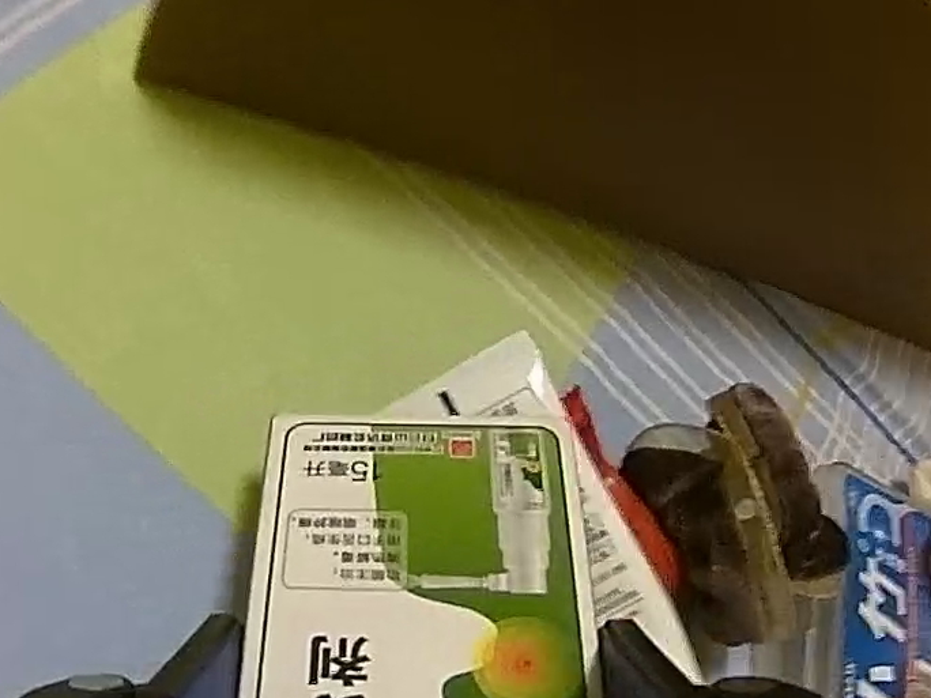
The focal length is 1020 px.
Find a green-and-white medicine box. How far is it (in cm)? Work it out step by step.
Pixel: (411, 646)
Opposite edges: (241, 673), (591, 660)
Size in the image = √((591 − 241)² + (673 − 660)²) = 350 px
Physical size ≈ 4.7 cm
Depth = focal length × physical size / size in the image = 1020 × 4.7 / 350 = 13.7 cm
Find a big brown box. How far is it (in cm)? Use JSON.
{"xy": [670, 48], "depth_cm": 21.1}
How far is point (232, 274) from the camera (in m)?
0.223
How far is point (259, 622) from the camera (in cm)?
13.6
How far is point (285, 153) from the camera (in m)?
0.241
